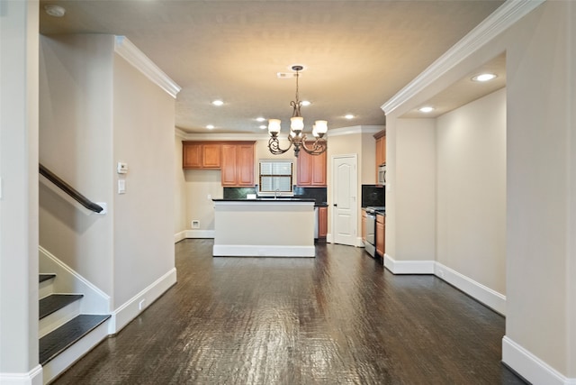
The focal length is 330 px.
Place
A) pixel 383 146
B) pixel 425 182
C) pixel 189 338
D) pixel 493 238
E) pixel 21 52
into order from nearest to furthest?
pixel 21 52 < pixel 189 338 < pixel 493 238 < pixel 425 182 < pixel 383 146

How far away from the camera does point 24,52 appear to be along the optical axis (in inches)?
79.6

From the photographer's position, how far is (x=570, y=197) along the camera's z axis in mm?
1959

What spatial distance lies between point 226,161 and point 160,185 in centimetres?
450

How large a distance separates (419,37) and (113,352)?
12.2 feet

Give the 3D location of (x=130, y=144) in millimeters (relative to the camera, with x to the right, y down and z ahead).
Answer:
(-1552, -469, 3285)

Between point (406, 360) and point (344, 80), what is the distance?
3188mm

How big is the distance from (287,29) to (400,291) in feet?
10.9

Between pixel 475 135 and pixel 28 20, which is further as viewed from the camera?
pixel 475 135

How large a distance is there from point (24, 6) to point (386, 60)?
10.0 ft

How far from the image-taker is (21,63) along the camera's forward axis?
2025 millimetres

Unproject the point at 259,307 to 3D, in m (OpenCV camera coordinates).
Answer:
(-0.31, 1.27, 3.71)

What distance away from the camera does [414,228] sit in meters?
5.07

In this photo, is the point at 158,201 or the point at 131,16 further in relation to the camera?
the point at 158,201

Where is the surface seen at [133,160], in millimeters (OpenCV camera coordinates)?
(-1553, -317, 3363)

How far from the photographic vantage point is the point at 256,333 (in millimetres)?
3025

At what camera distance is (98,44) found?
298cm

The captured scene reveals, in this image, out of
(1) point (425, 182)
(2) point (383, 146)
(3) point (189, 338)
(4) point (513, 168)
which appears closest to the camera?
(4) point (513, 168)

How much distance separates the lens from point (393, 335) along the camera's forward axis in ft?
9.82

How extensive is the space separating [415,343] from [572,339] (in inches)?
45.1

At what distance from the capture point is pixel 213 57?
3.48 m

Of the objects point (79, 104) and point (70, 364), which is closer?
point (70, 364)

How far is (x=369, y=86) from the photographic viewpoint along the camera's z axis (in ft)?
14.6
